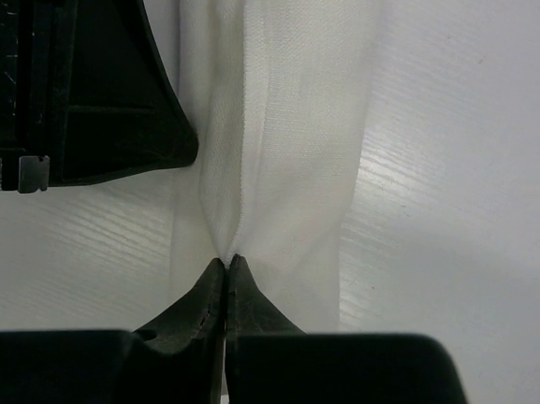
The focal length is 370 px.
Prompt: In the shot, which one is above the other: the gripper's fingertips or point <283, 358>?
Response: The gripper's fingertips appear above point <283, 358> in the shot.

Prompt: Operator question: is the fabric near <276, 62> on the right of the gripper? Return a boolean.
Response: True

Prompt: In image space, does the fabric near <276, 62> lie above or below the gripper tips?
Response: In the image, the fabric near <276, 62> is above the gripper tips.

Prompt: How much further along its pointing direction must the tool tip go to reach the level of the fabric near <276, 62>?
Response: I'd say 6.4 centimetres.

